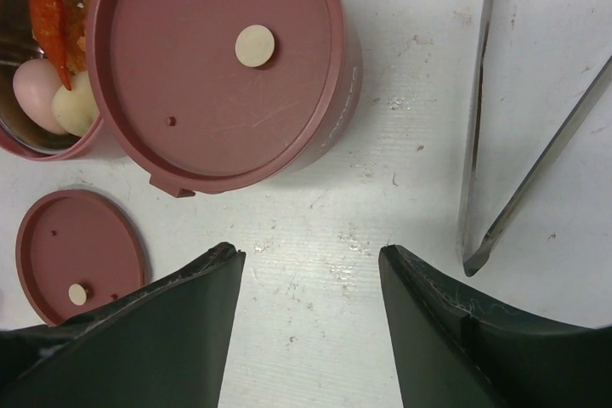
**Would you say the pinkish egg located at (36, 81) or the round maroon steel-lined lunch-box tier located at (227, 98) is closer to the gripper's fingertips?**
The round maroon steel-lined lunch-box tier.

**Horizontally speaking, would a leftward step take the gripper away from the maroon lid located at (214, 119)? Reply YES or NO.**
NO.

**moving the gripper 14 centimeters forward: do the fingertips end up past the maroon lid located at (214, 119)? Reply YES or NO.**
YES.

